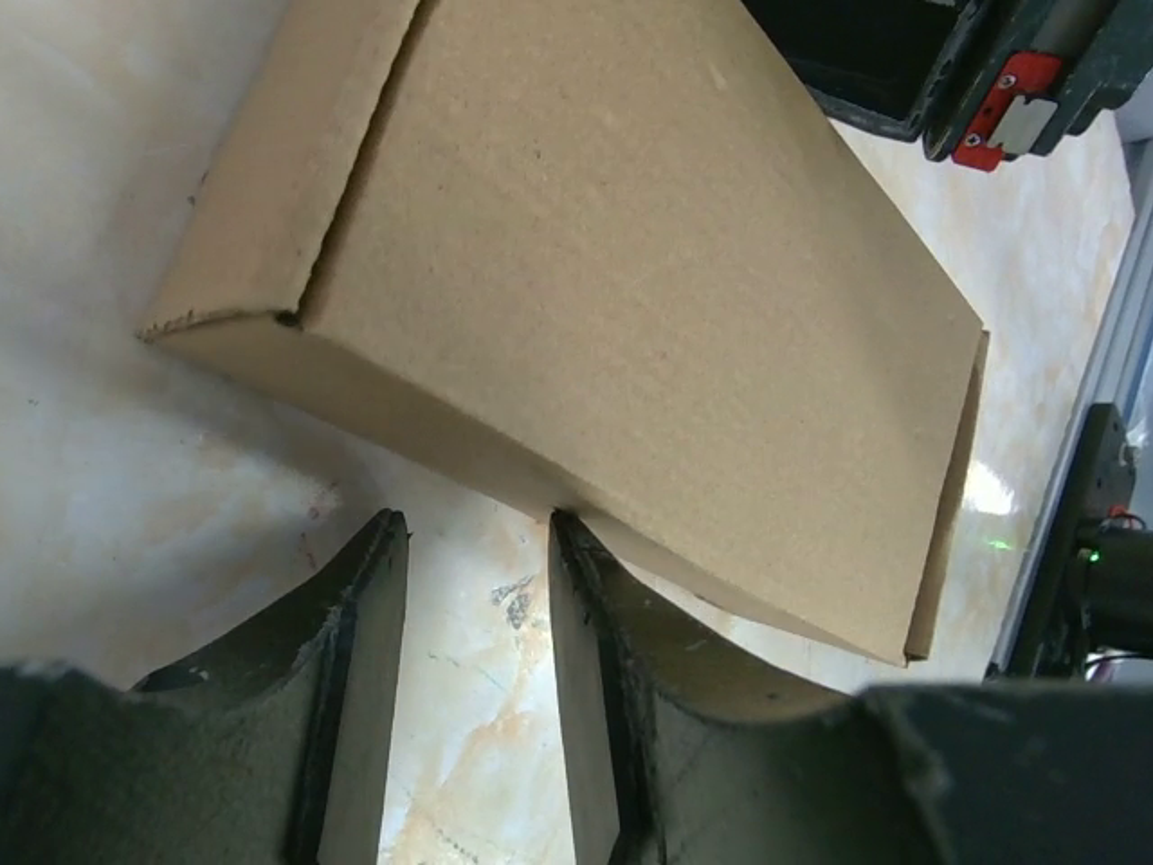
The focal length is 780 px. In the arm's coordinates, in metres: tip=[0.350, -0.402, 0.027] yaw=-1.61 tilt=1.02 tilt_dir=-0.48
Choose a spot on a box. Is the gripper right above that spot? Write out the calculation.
Box: at (553, 253)
Spot straight below the gripper: (437, 527)
Gap right in the image ≈ -0.018 m (as if seen from straight overhead; perspective puts the point's pixel right of the landing spot)
Gap up in the image ≈ 0.043 m
Image right, in the arm's axes = (cos(yaw), sin(yaw)) = (cos(-1.61), sin(-1.61)) = (-0.039, -0.999)
Image up, in the arm's axes = (-sin(yaw), cos(yaw)) = (0.999, -0.039)
Move = gap right × image right + gap up × image up = -0.018 × (-0.039, -0.999) + 0.043 × (0.999, -0.039) = (0.044, 0.016) m
Target = tip + move = (0.350, -0.402) + (0.044, 0.016) = (0.394, -0.386) m
Length of the move = √(0.044² + 0.016²) = 0.047 m
Lined up (within 0.02 m)? 0.047 ≥ 0.02, so no
